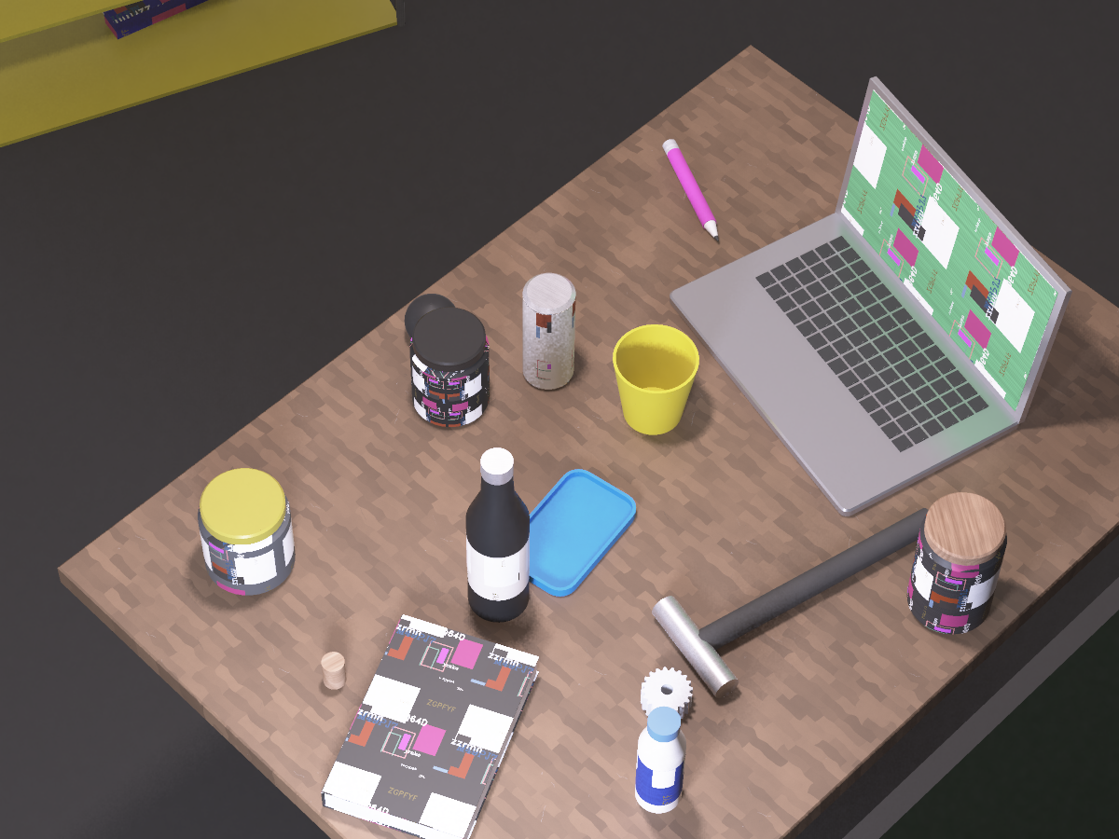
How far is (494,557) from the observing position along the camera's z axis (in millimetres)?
2657

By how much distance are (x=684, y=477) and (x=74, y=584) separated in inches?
24.25

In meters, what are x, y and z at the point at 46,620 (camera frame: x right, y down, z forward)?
(-0.647, 0.253, 3.568)

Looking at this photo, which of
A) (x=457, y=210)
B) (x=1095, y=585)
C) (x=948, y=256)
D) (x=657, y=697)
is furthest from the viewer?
(x=457, y=210)

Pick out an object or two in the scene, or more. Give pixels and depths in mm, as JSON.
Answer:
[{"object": "bottle", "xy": [498, 543], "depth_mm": 2638}, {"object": "cylinder", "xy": [334, 670], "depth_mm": 2679}]

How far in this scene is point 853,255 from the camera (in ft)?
9.870

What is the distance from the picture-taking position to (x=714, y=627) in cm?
272.1

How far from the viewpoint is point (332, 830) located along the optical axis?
262.4cm

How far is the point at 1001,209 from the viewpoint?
398.3 cm

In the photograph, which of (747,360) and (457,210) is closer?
(747,360)

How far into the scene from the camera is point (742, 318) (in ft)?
9.707

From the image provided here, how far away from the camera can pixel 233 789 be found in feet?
11.258

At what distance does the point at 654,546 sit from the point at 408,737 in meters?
0.332

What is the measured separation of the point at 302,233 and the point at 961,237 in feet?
4.376

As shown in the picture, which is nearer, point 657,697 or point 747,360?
point 657,697

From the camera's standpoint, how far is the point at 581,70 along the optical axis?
412.8 centimetres

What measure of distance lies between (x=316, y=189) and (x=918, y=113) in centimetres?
87.5

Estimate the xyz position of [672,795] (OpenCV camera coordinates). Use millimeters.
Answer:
(105, 347, 2611)
